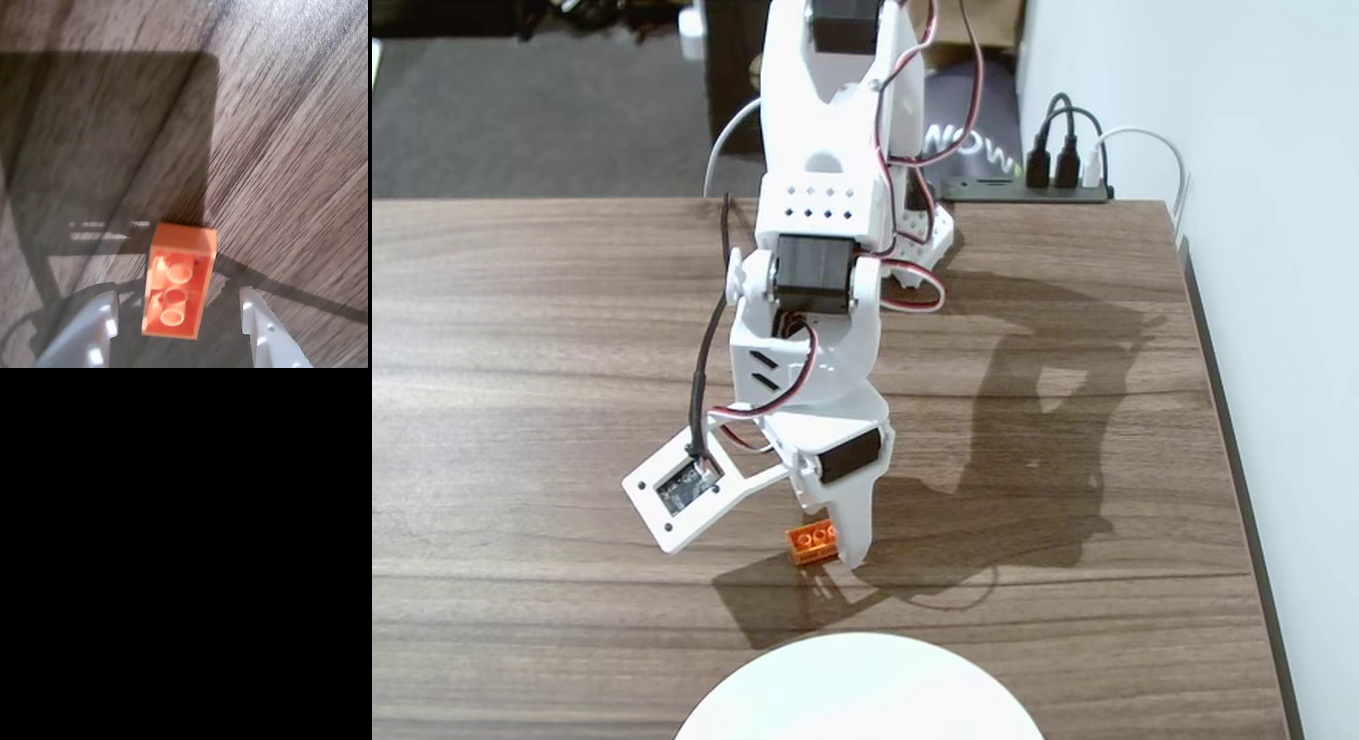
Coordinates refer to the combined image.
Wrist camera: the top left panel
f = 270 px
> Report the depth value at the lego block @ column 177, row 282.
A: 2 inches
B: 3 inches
B
